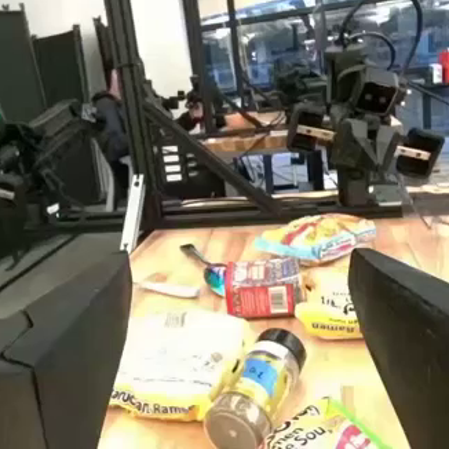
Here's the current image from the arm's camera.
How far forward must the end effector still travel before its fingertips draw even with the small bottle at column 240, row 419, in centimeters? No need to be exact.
13
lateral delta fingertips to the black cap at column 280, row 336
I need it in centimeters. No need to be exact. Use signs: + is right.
5
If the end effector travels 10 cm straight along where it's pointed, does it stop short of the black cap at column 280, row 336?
yep
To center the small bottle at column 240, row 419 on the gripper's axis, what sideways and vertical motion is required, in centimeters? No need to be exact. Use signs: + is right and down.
[1, 18]
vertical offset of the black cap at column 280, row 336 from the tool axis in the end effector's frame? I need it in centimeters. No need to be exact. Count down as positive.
18
